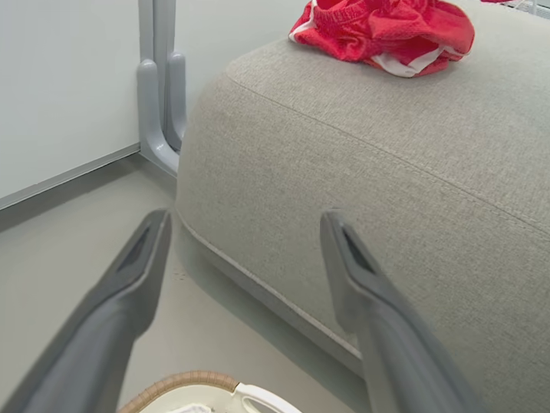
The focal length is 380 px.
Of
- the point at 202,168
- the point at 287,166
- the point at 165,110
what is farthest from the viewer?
the point at 165,110

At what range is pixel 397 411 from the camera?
2.63 inches

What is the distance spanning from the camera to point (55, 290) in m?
0.527

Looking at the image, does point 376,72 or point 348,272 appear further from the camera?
point 376,72

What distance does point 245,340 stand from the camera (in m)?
0.537

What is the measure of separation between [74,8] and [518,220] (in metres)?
0.591

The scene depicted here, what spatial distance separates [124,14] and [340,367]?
63.2cm

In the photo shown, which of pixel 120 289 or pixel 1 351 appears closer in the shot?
pixel 120 289

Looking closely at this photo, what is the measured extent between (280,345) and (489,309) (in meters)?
0.303

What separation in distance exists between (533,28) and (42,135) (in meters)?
0.871

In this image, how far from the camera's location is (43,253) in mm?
571

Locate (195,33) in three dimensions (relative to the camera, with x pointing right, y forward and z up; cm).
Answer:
(-15.2, 71.4, 33.0)

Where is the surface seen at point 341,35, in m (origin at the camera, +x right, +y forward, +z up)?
(0.074, 0.437, 0.191)

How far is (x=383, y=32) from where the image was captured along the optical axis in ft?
1.265

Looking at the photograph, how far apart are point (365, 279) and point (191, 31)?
2.386ft

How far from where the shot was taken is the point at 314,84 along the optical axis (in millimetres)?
406

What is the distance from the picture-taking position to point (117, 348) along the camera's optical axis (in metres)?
0.070

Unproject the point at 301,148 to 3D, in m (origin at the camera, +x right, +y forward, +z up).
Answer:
(0.025, 0.380, 0.057)

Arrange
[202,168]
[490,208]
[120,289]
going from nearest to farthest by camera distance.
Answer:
[120,289] → [490,208] → [202,168]

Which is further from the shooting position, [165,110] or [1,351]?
[165,110]

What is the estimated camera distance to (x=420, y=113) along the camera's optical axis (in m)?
0.377

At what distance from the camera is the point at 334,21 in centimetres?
43.2

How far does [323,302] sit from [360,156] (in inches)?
6.63
